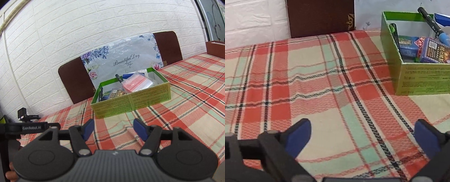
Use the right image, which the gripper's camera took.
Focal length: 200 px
1. What's the additional depth of the blue barrel located at (434, 26) compared with the point at (304, 104)? Use cm.
6 centimeters.
2. What's the additional depth of the point at (333, 82) compared with the point at (420, 75)? Use cm.
6 centimeters.
3. What's the additional depth of the point at (358, 62) compared with the point at (337, 118)? Use cm.
11 centimeters.
4. What's the camera's distance to the point at (226, 96)? Use cm.
35 centimeters.
5. Can you tell if the point at (402, 92) is more than 70 centimeters away from the camera? (yes/no)
No.
6. Straight-line distance, the blue barrel located at (434, 26) to the point at (226, 96)? Use cm.
45 centimeters.
